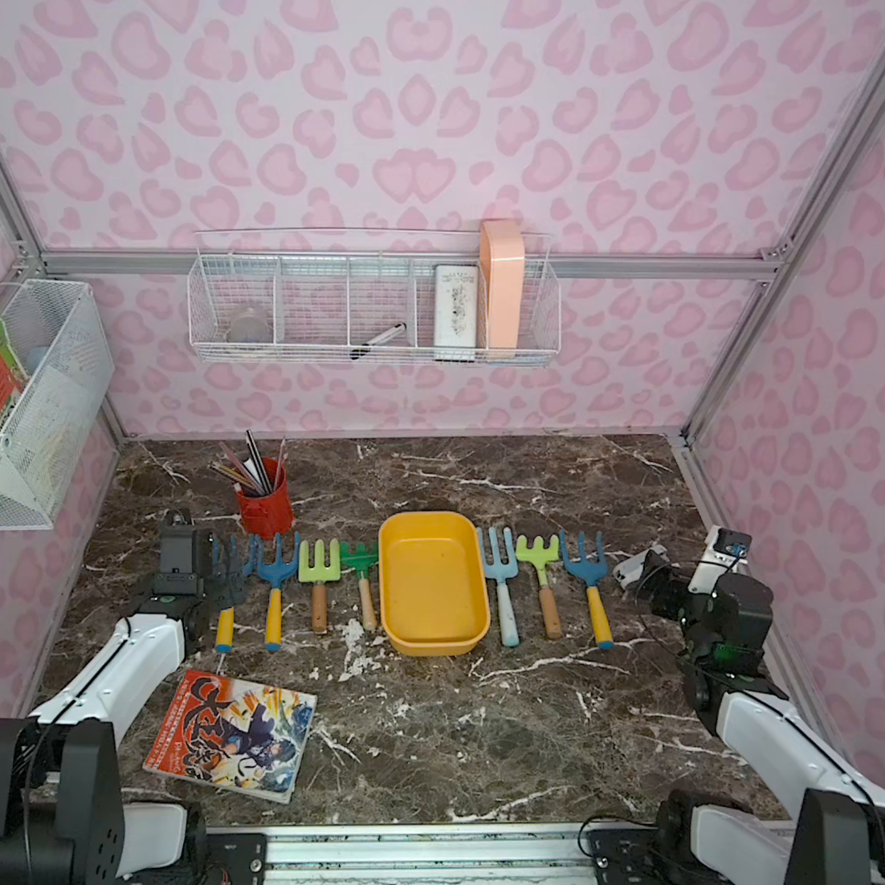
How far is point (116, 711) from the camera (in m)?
0.486
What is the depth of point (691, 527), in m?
1.084
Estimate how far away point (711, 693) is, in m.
0.641
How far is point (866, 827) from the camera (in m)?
0.422
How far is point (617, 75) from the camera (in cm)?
80.0
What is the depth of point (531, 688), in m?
0.899
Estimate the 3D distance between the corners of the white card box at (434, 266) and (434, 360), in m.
0.150
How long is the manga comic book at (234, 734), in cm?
21.0
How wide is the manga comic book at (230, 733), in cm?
13.8
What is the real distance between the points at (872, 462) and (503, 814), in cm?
70.7
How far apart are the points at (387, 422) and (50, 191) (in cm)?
69.6
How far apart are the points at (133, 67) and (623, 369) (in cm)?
93.9
